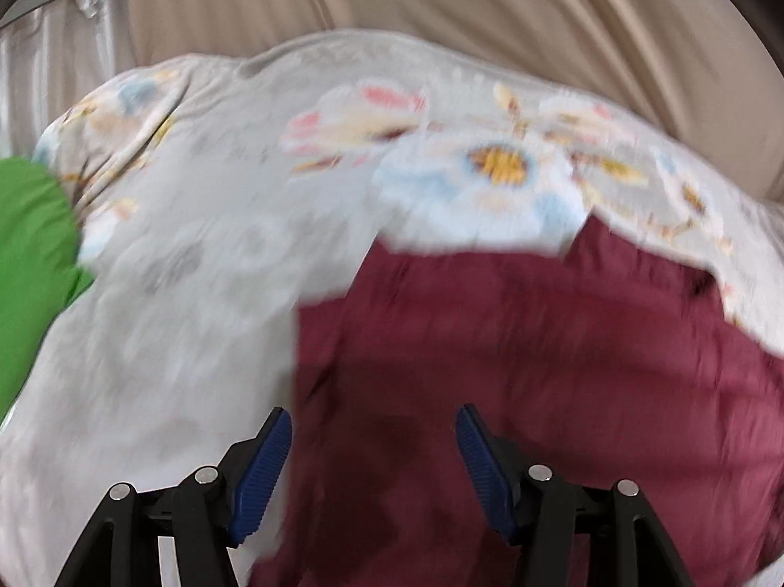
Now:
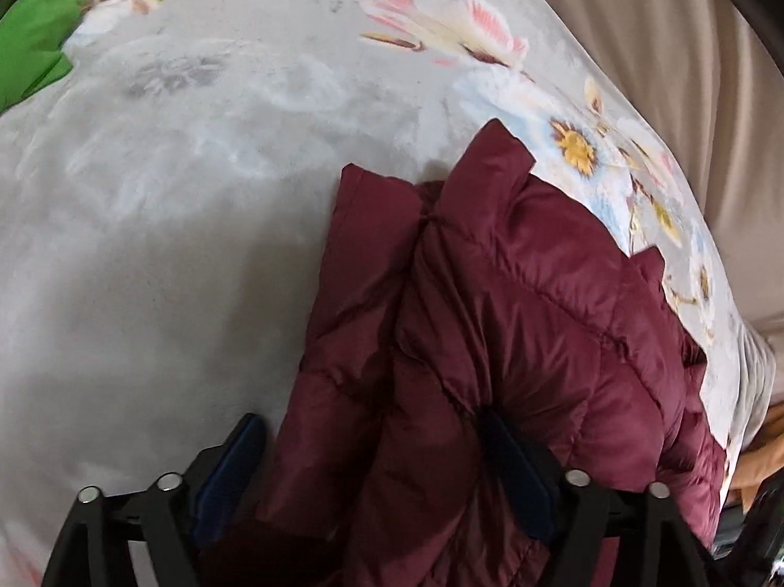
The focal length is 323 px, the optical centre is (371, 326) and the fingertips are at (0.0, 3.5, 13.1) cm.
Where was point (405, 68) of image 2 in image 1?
[330, 187]
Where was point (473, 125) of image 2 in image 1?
[394, 209]
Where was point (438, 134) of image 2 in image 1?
[366, 235]
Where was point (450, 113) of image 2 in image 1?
[373, 209]
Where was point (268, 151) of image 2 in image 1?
[250, 308]
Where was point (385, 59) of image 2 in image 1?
[313, 188]
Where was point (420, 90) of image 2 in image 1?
[345, 202]
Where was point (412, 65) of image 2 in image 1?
[334, 180]
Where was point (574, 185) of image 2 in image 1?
[509, 203]
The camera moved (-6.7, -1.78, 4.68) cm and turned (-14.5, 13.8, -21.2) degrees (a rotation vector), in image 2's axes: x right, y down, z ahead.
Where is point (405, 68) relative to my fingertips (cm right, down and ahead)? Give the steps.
Match in image 1: (330, 187)
Lens distortion: too large to triangulate
Depth ≈ 19.1 cm
Right of the camera ≈ 2.7 cm
Down from the camera ≈ -20.1 cm
Offset = (right, down, depth) - fingertips = (2.7, -20.1, 19.1) - (0.0, 3.5, 13.1) = (2.7, -23.6, 6.0) cm
Between the fingers? no
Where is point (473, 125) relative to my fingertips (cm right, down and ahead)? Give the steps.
Match in image 1: (394, 209)
Lens distortion: too large to triangulate
Depth ≈ 19.8 cm
Right of the camera ≈ 7.6 cm
Down from the camera ≈ -15.0 cm
Offset = (right, down, depth) - fingertips = (7.6, -15.0, 19.8) - (0.0, 3.5, 13.1) = (7.6, -18.5, 6.7) cm
Between the fingers? no
